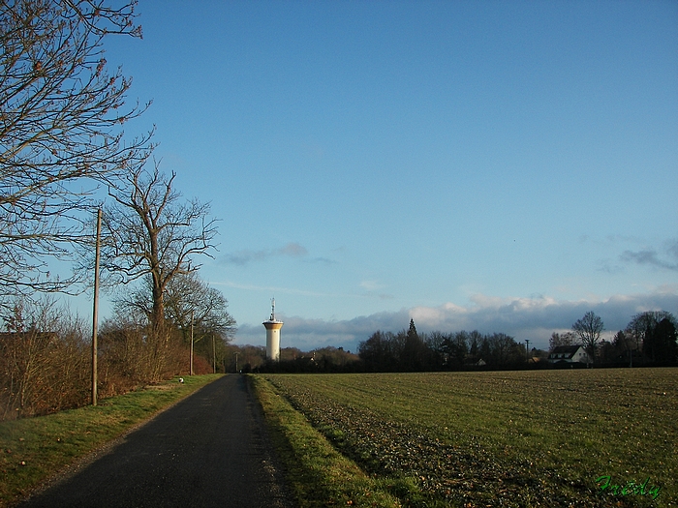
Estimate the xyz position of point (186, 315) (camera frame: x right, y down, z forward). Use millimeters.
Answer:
(-15795, 6418, 57188)

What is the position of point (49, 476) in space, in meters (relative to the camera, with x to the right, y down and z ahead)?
(-4.84, 3.73, 9.24)

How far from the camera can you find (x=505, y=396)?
25625 mm

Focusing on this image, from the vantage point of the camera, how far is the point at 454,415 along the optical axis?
58.4 ft

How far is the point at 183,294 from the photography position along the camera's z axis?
51.7m

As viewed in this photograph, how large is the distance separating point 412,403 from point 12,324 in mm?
15238

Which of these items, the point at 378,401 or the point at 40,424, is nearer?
the point at 40,424

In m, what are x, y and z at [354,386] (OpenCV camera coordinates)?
(1.09, 9.04, 37.62)

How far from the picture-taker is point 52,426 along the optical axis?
14.0 metres

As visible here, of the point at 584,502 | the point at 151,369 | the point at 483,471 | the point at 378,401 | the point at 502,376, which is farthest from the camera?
the point at 502,376

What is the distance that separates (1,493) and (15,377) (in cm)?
1051

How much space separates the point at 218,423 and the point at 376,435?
5768mm

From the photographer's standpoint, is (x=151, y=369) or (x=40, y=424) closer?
(x=40, y=424)

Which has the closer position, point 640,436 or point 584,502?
point 584,502

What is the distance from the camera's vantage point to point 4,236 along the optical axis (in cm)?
973

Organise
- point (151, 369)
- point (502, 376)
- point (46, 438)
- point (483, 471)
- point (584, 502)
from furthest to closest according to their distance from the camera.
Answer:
point (502, 376) > point (151, 369) > point (46, 438) > point (483, 471) > point (584, 502)

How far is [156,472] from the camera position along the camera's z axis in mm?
9500

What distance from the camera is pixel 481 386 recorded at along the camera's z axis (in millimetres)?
34031

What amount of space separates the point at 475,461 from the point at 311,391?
22322mm

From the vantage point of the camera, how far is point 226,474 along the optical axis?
9320 millimetres

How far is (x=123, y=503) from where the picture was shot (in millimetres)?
7477

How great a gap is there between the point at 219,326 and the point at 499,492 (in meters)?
59.8

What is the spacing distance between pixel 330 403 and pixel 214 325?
44.1 m
